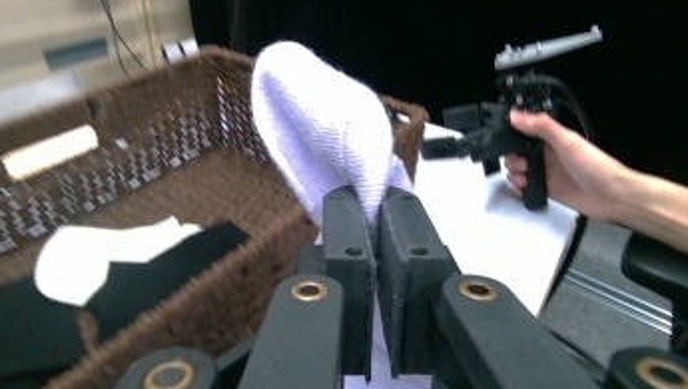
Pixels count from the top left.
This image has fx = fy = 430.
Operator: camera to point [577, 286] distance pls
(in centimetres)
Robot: 129.3 cm
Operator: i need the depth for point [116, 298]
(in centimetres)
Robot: 30.3 cm
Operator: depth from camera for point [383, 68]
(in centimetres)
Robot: 129.2 cm
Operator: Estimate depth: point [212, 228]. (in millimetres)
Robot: 360 mm
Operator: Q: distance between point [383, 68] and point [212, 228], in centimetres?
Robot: 103.9 cm
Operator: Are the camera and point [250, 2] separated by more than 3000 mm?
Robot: no
